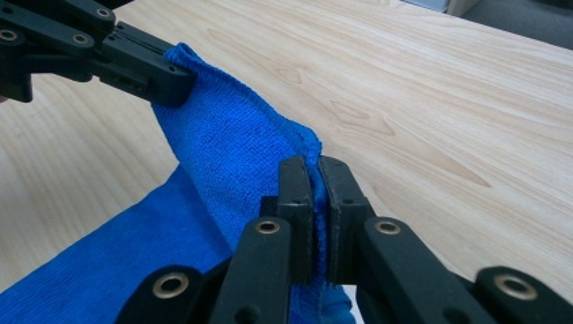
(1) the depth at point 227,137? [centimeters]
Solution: About 12.7 cm.
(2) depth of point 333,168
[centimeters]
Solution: About 9.5 cm.
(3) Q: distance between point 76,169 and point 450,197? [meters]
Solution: I get 0.282 m.
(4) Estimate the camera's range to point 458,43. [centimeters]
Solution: Estimated at 28.8 cm.
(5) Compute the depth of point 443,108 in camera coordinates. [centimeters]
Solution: It's 23.8 cm away.
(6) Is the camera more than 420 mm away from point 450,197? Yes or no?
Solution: No
